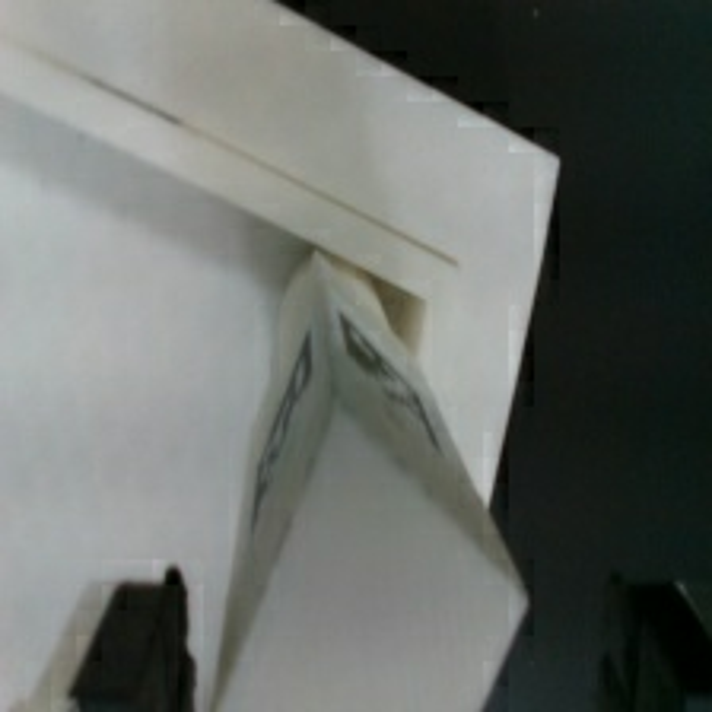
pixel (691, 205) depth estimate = 16.1 centimetres
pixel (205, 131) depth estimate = 11.6 centimetres
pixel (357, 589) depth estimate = 6.7 centimetres
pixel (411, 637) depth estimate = 6.8 centimetres
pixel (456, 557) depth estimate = 6.7 centimetres
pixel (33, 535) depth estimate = 15.4 centimetres
